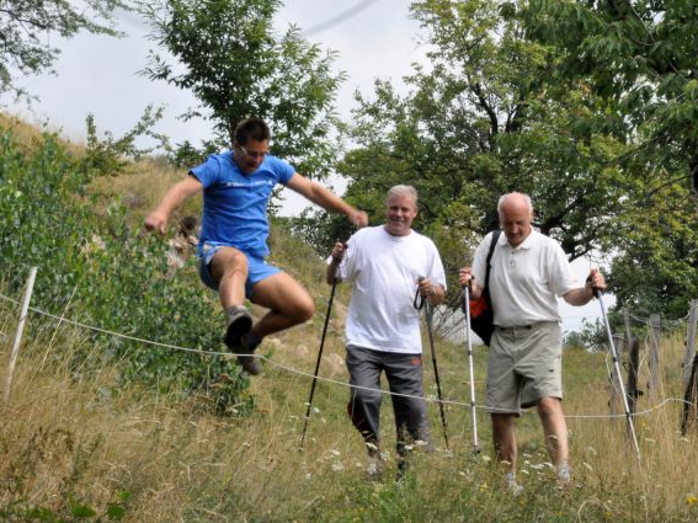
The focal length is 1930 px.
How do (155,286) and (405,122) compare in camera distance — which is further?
(405,122)

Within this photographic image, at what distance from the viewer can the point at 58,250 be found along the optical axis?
13906 millimetres

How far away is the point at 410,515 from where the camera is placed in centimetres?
931

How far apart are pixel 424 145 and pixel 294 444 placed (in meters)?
52.6

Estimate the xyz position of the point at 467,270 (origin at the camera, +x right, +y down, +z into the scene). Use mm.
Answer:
(772, 56, 12630)

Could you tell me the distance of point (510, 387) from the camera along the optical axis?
12.5 m

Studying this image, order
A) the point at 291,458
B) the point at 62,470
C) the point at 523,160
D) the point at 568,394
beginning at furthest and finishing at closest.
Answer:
the point at 523,160 → the point at 568,394 → the point at 291,458 → the point at 62,470

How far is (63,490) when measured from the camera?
826 cm

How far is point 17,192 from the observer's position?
43.3 feet

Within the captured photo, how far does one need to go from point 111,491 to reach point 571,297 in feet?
14.9

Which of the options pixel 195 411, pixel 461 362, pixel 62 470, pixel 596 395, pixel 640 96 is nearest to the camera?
pixel 62 470

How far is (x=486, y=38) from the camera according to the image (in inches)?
2431

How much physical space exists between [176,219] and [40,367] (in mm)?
22189

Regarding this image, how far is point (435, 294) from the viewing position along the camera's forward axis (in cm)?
1269

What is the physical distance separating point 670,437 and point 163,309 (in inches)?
184

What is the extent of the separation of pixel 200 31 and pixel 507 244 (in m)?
23.1

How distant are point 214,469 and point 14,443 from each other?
1265 millimetres

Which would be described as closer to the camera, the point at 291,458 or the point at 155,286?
the point at 291,458

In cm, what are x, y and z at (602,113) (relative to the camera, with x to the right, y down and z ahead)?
(281, -164, 2144)

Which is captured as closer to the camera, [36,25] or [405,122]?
[36,25]

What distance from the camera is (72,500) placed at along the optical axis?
7.77m

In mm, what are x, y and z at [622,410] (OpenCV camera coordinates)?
(2831, 1543, 20032)

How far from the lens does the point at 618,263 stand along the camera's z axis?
63.9m
